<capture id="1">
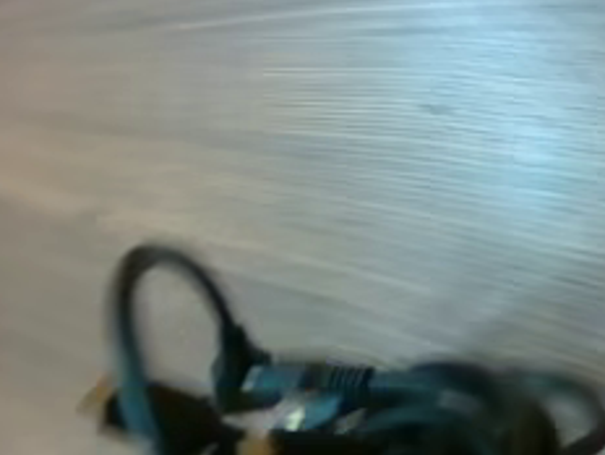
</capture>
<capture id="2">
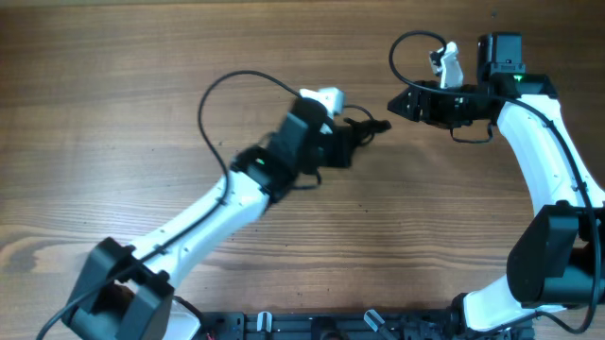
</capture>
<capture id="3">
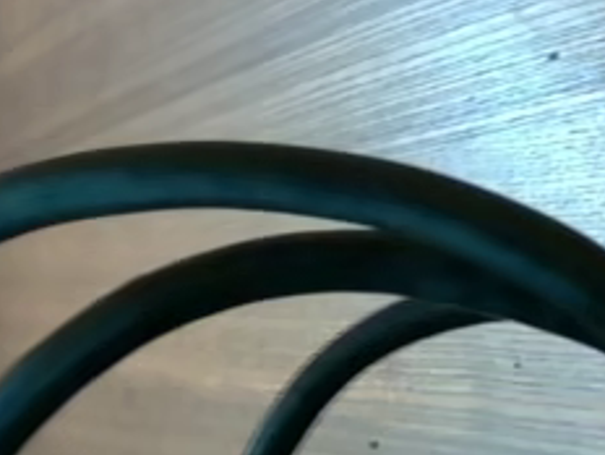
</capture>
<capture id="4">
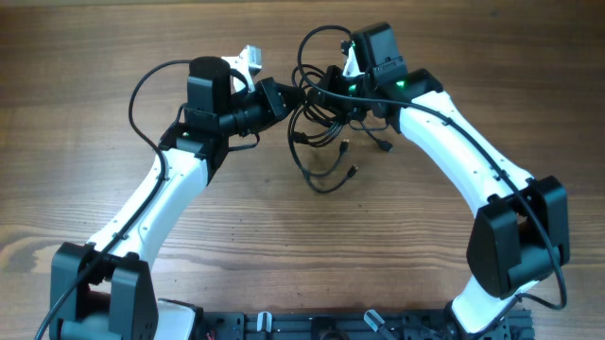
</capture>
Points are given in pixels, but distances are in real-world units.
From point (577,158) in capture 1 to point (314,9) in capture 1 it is 13 cm.
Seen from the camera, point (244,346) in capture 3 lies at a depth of 38 cm.
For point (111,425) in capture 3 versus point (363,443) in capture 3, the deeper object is point (111,425) in capture 3.
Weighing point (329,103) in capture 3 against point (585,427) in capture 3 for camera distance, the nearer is point (585,427) in capture 3.
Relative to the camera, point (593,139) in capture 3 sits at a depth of 24 cm.
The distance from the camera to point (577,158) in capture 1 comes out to 25 cm.
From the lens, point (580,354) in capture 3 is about 25 cm away.
